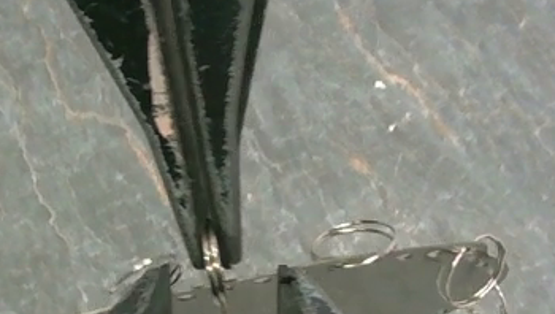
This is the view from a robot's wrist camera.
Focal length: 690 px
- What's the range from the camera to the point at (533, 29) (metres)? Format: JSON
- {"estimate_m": 0.751}
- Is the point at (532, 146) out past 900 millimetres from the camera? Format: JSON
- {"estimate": false}
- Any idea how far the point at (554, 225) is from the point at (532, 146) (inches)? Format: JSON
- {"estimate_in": 3.3}
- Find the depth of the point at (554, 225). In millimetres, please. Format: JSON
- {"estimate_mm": 608}
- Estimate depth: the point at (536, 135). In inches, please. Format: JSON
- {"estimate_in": 26.2}
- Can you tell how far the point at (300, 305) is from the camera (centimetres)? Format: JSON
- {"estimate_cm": 11.9}
